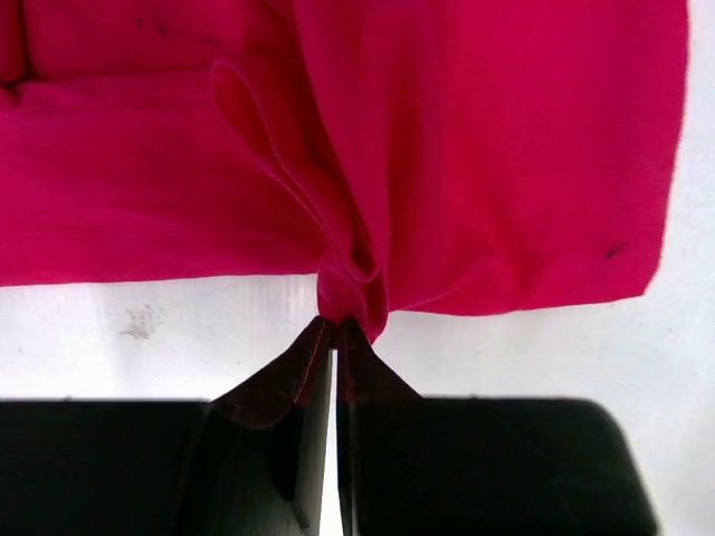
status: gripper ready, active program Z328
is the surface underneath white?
yes, it is
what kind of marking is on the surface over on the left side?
a faint grey smudge
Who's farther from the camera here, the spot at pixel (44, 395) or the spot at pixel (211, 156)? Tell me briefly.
The spot at pixel (44, 395) lies farther out.
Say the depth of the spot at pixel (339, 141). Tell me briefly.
I'd say 15.5 cm.
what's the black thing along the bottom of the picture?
a gripper
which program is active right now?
Z328
